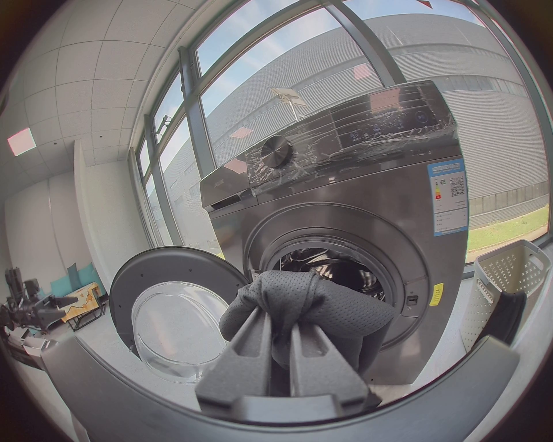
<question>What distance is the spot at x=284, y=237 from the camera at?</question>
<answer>32 centimeters</answer>
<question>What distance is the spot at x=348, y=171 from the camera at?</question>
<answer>21 centimeters</answer>
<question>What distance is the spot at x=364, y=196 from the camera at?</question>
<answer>21 centimeters</answer>
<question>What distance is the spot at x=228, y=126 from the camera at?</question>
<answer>111 centimeters</answer>
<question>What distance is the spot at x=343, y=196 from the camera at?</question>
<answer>23 centimeters</answer>
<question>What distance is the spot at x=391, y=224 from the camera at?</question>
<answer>20 centimeters</answer>
